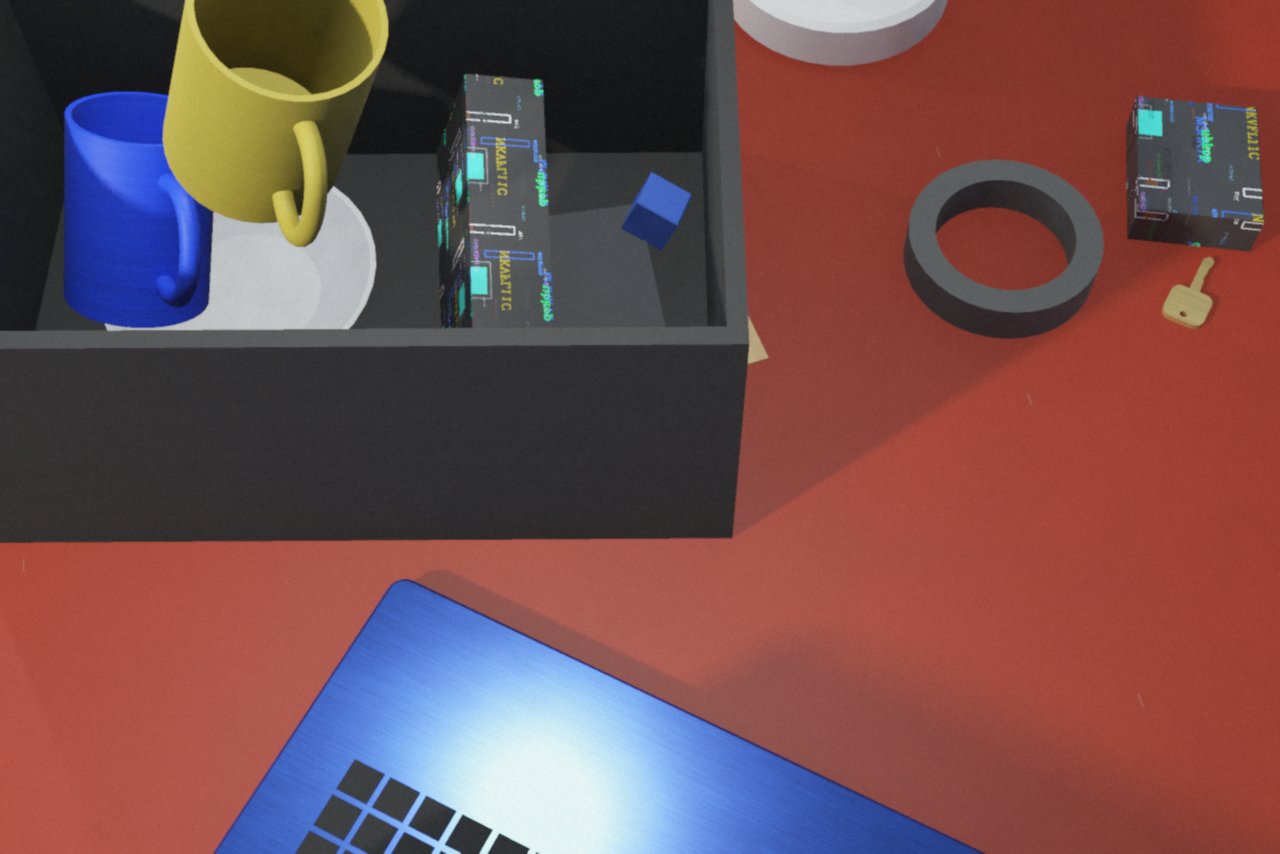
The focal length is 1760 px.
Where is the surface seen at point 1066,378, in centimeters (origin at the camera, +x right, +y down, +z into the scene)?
(22.6, -2.6, 93.0)

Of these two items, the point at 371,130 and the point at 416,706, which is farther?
the point at 371,130

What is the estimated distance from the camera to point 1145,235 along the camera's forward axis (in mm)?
974

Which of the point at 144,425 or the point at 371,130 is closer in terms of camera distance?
the point at 144,425

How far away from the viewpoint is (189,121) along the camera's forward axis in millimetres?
786

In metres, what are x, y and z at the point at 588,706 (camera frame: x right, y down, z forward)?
(-0.024, 0.130, 0.819)

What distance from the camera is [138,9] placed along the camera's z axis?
913 millimetres

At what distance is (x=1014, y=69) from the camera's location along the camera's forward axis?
1.048 m

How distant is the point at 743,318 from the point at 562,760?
22.3 cm

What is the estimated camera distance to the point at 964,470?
90.0 cm

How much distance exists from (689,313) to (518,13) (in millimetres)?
182

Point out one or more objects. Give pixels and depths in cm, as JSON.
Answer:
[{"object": "key", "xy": [1189, 300], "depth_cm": 95.3}, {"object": "mug", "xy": [264, 131], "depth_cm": 76.3}]

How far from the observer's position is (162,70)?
951mm

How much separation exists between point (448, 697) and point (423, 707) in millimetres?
12

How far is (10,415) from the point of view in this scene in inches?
30.68

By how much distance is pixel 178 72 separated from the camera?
2.547 ft

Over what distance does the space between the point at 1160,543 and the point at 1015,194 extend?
0.220 metres

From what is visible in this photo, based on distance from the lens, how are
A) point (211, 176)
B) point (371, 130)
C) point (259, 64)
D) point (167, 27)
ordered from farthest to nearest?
point (371, 130)
point (167, 27)
point (259, 64)
point (211, 176)
